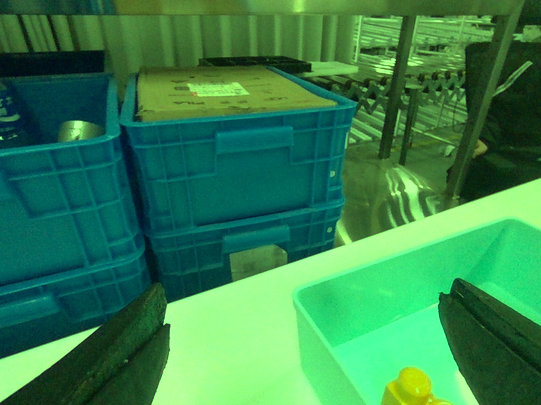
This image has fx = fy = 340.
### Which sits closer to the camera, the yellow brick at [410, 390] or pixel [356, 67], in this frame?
the yellow brick at [410, 390]

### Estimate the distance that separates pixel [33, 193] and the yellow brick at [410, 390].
39.9 centimeters

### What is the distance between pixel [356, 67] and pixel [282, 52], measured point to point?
47.2 centimeters

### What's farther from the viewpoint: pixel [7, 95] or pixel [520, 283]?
pixel [7, 95]

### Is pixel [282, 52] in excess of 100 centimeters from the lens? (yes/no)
yes

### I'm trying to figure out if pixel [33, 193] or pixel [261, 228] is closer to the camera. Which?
pixel [33, 193]

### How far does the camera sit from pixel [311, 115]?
46.6 centimeters

